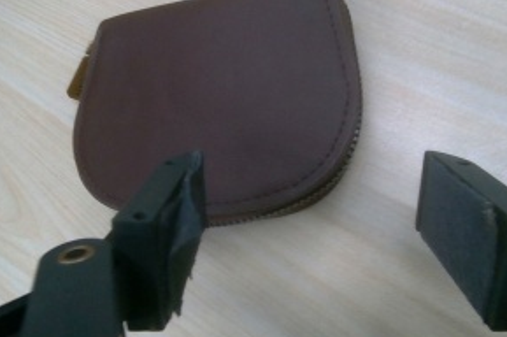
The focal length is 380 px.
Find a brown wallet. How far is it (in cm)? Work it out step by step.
Pixel: (218, 74)
Opposite edges: (73, 140), (358, 79)
Size in pixels = √((358 − 73)² + (140 − 79)²) = 291 px
True size ≈ 11.5 cm
Depth = focal length × true size ÷ size in pixels = 380 × 11.5 ÷ 291 = 15.0 cm
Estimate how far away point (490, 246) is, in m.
0.071
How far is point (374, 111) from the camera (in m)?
0.143
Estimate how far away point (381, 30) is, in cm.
15.0
